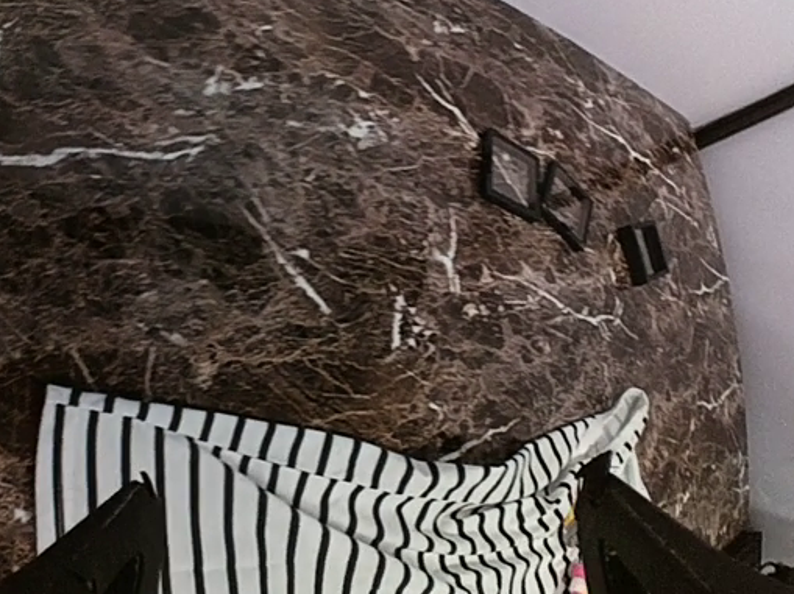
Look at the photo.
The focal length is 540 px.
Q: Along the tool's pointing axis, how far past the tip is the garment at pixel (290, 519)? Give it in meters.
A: 0.121 m
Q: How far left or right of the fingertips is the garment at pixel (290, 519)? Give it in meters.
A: 0.037 m left
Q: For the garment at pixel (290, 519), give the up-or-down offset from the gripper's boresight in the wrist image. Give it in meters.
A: 0.172 m down
